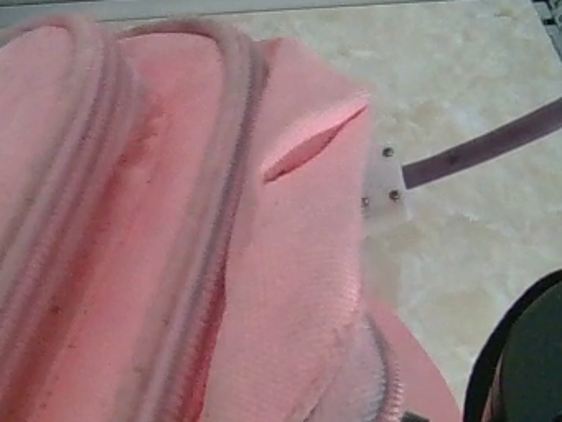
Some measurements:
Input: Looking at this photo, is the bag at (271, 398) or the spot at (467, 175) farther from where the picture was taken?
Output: spot at (467, 175)
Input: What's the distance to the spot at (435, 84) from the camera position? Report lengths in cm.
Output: 60.7
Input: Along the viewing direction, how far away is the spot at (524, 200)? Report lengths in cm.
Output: 59.1
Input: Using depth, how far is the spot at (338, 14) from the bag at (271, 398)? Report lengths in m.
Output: 0.567
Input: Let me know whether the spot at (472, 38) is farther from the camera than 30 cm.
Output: yes
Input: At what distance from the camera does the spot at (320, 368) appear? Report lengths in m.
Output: 0.067
